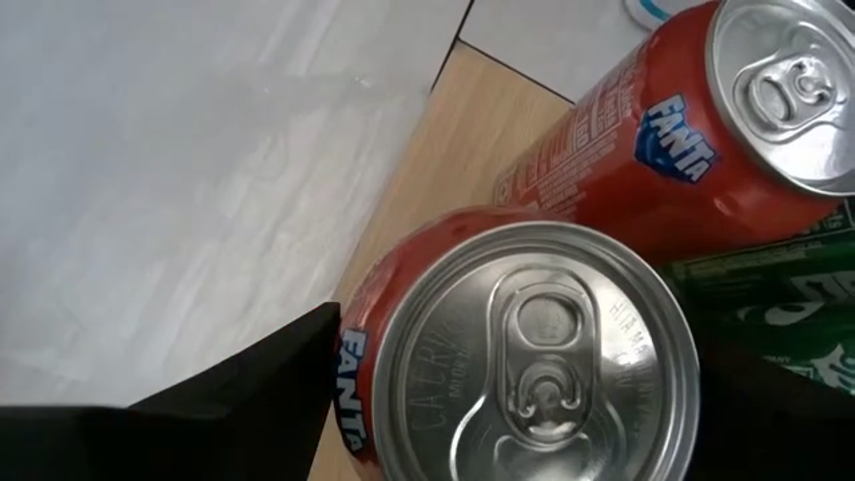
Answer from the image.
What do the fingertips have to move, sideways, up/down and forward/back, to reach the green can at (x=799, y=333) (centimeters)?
Right: 9.0 centimetres; down: 0.7 centimetres; forward: 0.5 centimetres.
